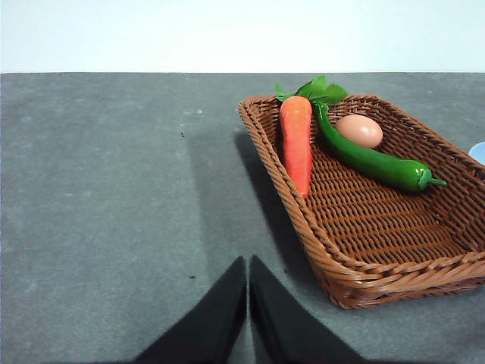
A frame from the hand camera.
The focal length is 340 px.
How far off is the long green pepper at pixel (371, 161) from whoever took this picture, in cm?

37.0 cm.

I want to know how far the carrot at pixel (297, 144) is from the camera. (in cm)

36.4 cm.

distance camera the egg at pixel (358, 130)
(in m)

0.410 m.

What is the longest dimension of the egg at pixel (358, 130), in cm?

5.6 cm.

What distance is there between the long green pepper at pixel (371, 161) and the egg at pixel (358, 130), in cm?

5.6 cm.

